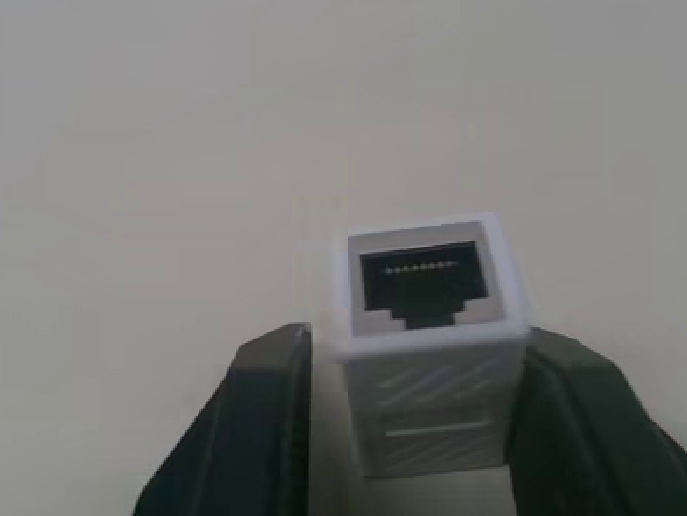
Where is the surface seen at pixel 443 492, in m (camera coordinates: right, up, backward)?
(0.013, -0.030, -0.087)

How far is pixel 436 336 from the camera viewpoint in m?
0.08

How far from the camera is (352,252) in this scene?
0.09 meters

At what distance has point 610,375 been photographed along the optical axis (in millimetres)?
77

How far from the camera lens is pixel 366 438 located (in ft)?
0.31

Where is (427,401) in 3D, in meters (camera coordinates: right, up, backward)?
(0.011, -0.019, -0.089)

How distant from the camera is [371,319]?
8.4 centimetres

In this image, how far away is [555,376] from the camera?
0.256 ft

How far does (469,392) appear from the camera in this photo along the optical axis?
87 mm

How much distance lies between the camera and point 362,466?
0.293 feet

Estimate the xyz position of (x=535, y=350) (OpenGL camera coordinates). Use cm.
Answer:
(2.4, -1.2, -8.5)

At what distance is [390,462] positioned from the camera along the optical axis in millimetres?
89
